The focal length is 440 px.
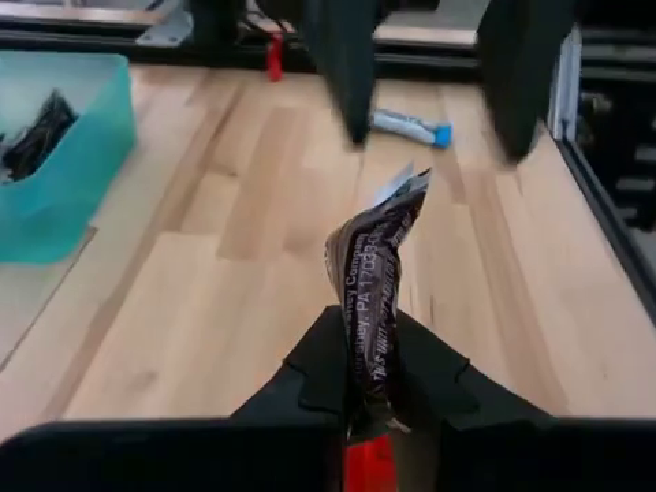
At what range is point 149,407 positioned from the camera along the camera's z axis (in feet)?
0.706

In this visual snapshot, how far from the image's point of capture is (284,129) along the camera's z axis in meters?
0.412

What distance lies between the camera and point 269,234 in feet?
1.013

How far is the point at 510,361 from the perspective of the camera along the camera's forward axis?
0.794 ft

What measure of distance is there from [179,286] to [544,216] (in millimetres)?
267

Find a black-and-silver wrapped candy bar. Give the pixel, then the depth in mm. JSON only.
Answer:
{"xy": [371, 267], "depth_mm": 86}

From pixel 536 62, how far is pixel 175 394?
208 mm

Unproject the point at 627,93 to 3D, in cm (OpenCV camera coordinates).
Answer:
(33.2, -16.9, 49.0)

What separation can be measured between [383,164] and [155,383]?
247 mm

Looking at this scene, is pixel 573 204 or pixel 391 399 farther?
pixel 573 204

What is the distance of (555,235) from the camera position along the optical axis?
1.046 feet

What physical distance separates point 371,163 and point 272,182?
86 millimetres

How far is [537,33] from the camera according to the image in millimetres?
108

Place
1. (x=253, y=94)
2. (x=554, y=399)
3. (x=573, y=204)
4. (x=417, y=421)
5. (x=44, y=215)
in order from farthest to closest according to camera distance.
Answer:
1. (x=253, y=94)
2. (x=573, y=204)
3. (x=44, y=215)
4. (x=554, y=399)
5. (x=417, y=421)

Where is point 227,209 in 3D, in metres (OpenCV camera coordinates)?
(-0.074, -0.027, 0.327)

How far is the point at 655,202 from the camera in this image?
56.7 centimetres

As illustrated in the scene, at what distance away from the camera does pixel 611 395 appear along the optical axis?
22.9 centimetres

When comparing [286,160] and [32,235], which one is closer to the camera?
[32,235]
